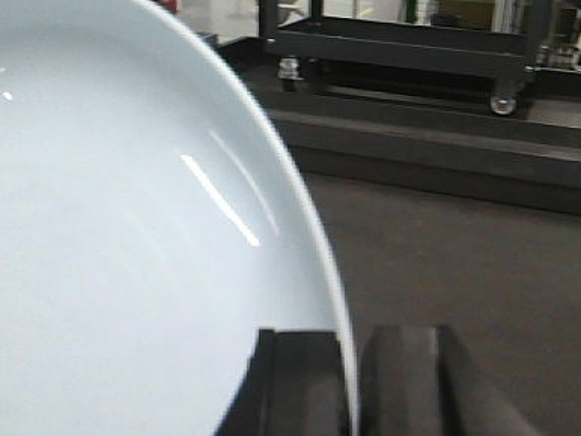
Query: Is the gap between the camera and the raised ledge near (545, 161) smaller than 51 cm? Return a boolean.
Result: False
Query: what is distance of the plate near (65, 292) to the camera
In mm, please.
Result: About 180 mm
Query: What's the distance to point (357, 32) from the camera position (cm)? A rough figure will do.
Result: About 194 cm
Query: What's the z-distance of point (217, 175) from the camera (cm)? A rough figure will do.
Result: About 17 cm
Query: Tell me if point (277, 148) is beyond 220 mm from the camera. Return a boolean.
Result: False
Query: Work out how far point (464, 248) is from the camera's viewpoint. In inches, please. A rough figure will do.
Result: About 36 in
